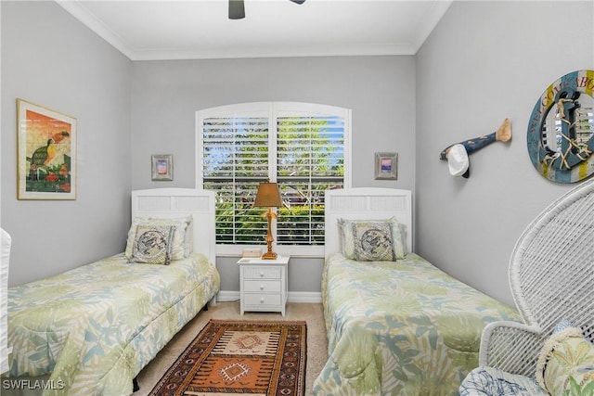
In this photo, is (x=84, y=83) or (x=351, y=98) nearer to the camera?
(x=84, y=83)

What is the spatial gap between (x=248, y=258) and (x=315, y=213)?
871mm

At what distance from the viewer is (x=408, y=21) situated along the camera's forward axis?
3.15 metres

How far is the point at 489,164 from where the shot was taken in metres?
2.13

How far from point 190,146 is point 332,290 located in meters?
2.41

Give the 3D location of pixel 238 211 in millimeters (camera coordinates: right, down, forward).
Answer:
(-660, 156, 3734)

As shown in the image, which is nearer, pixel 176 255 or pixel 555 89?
pixel 555 89

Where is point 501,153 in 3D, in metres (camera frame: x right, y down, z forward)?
(1.23, -0.27, 2.00)

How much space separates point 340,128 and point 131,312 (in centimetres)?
268

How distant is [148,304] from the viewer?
2.20 meters

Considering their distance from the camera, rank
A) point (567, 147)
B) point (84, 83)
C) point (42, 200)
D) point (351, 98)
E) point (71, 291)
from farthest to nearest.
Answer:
1. point (351, 98)
2. point (84, 83)
3. point (42, 200)
4. point (71, 291)
5. point (567, 147)

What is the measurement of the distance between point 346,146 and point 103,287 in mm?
2637

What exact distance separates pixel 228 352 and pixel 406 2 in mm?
3194

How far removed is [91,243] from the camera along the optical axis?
10.2 ft

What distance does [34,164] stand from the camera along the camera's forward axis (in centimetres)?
246

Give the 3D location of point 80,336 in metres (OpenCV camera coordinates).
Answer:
(-1.08, 0.69, 1.67)

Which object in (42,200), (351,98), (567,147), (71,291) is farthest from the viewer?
(351,98)

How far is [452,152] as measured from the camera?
96.3 inches

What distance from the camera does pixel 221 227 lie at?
374cm

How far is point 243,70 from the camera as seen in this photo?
3.77m

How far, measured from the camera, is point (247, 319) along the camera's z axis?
319 cm

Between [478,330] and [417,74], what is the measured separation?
112 inches

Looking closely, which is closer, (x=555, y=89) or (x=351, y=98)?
(x=555, y=89)
